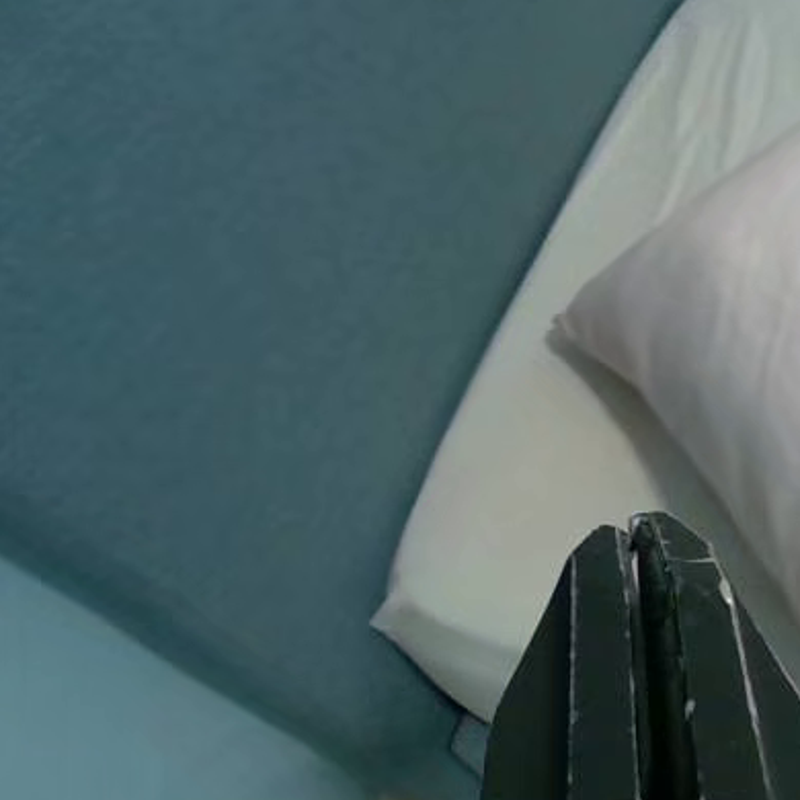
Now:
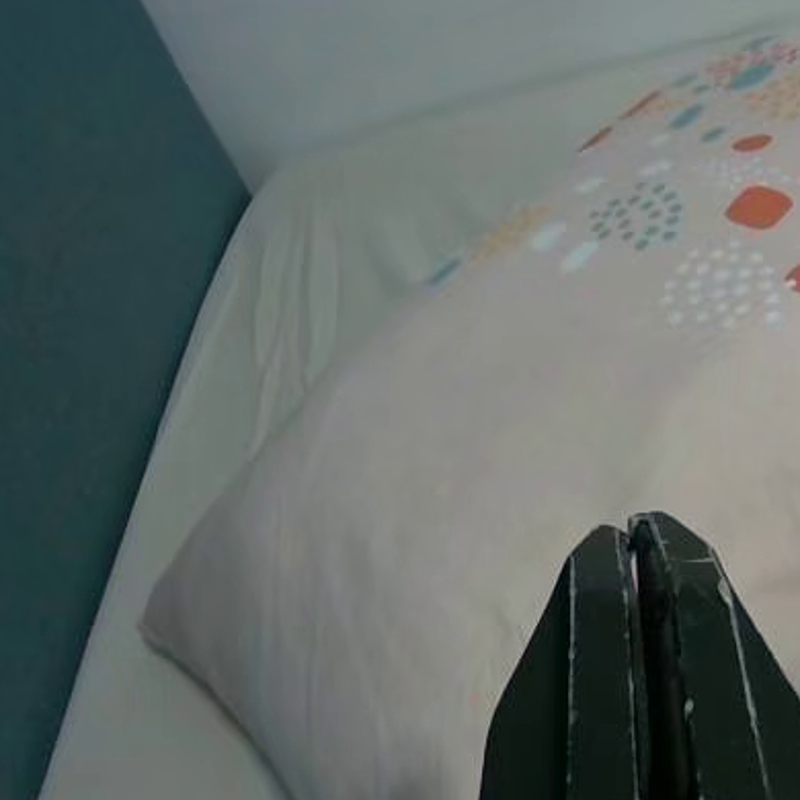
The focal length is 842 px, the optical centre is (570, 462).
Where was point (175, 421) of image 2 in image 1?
[596, 173]
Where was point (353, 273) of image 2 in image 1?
[783, 78]
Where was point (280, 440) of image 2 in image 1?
[748, 171]
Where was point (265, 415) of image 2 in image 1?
[681, 184]
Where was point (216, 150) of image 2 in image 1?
out of view
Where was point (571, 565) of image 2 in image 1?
on the gripper
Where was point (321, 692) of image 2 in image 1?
[772, 369]
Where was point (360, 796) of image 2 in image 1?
out of view
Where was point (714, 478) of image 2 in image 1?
out of view
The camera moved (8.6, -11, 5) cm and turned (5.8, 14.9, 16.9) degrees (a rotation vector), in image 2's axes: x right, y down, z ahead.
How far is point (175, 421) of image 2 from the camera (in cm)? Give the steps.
In image 1: (596, 173)
Lens distortion: small
Corrected for the turn = (596, 173) rotated by (-5.8, -14.9, -16.9) degrees = (304, 293)
Shift in x = 304 - 175 = 129 px
Pixels from centre = 304 - 570 = -266 px
Depth = (focal length · move right - pixels from centre · move ahead) / shift = (842 · 8.6 - (-266) · 5) / 129 = (7241.2 - (-1330)) / 129 = 8571.2 / 129 = 66.4 cm
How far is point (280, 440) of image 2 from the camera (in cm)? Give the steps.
In image 1: (748, 171)
Lens distortion: small
Corrected for the turn = (748, 171) rotated by (-5.8, -14.9, -16.9) degrees = (451, 259)
Shift in y = 259 - 440 = -181 px
Pixels from centre = 259 - 462 = -203 px
Depth = (focal length · move down - pixels from centre · move ahead) / shift = (842 · (-11) - (-203) · 5) / (-181) = (-9262 - (-1015)) / (-181) = -8247 / (-181) = 45.6 cm
